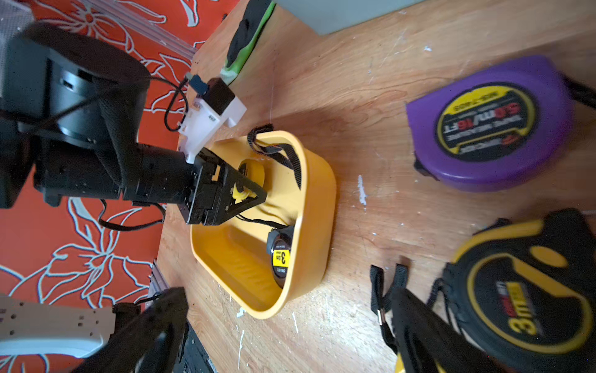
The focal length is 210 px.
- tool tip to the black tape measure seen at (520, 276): 0.109 m
